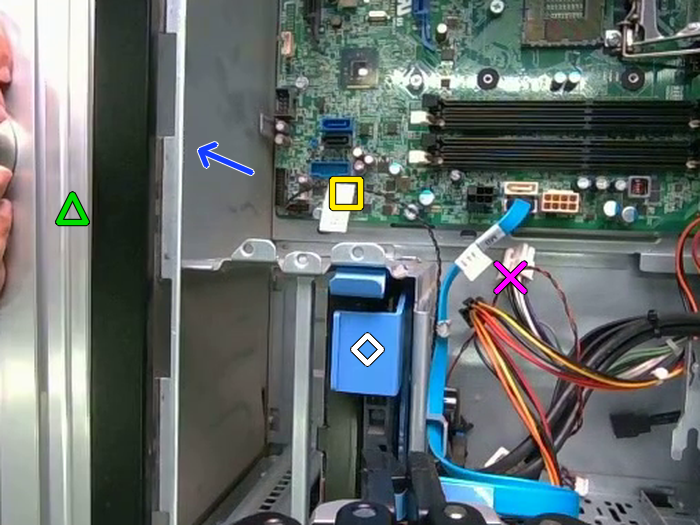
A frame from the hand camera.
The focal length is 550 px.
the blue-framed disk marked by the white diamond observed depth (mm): 172
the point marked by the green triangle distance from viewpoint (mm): 369
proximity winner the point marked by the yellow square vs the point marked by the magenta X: point marked by the yellow square
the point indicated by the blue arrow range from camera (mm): 242
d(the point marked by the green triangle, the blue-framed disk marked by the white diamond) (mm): 282
